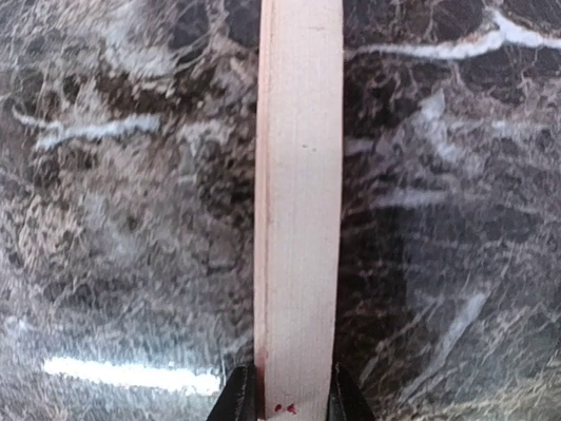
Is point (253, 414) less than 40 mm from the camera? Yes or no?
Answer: No.
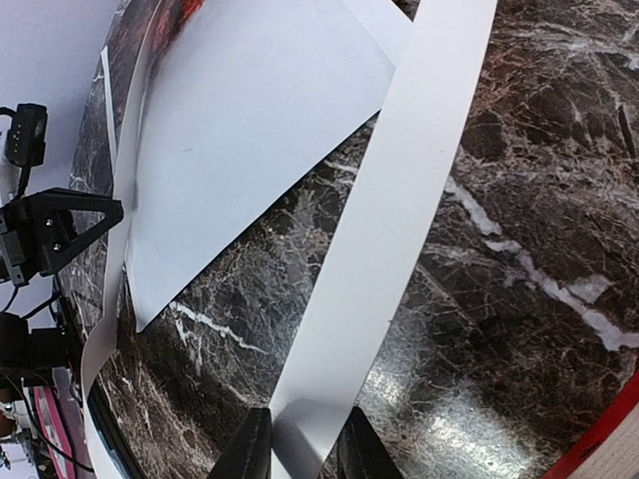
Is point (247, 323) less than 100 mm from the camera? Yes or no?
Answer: No.
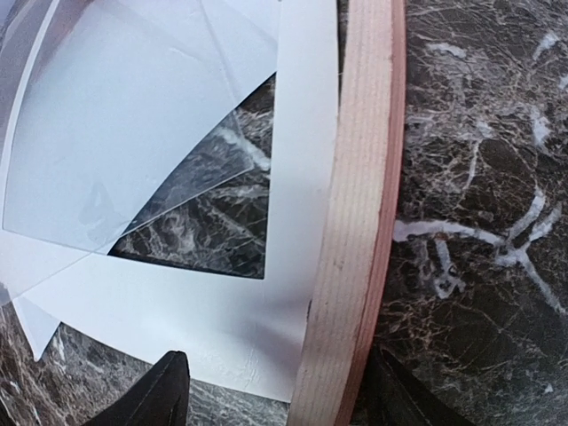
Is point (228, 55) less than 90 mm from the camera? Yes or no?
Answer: No.
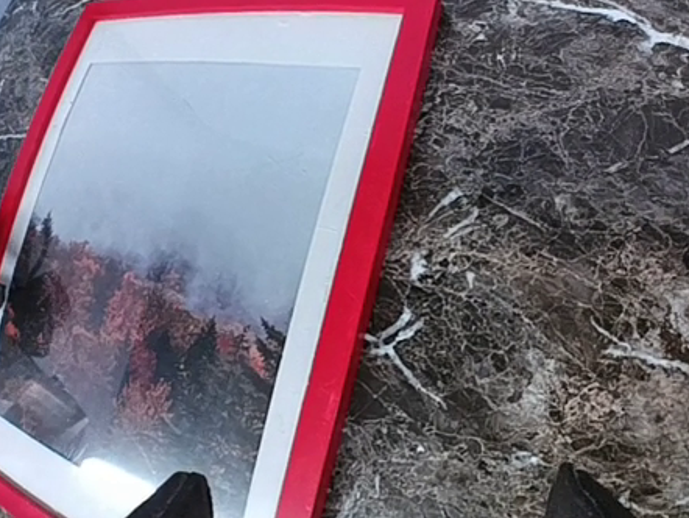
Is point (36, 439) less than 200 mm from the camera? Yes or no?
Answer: No.
